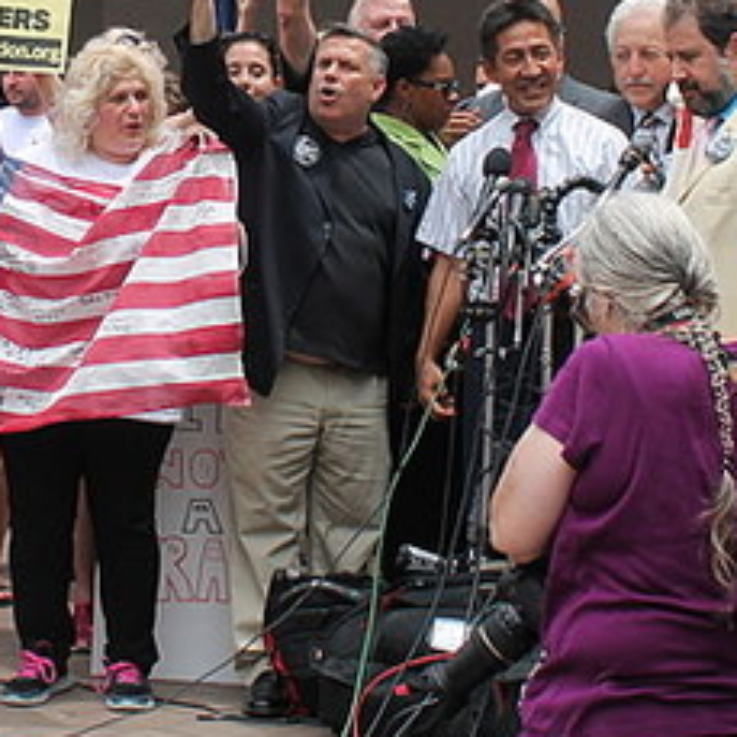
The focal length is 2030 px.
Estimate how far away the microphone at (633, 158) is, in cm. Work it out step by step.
Opposite edges: (634, 133), (634, 190)
Physical span across the line of sight ≈ 15.4 cm
Apparent span = 190 − 133 = 57 px
Depth = focal length × physical span ÷ apparent span = 2030 × 15.4 ÷ 57 = 548.5 cm
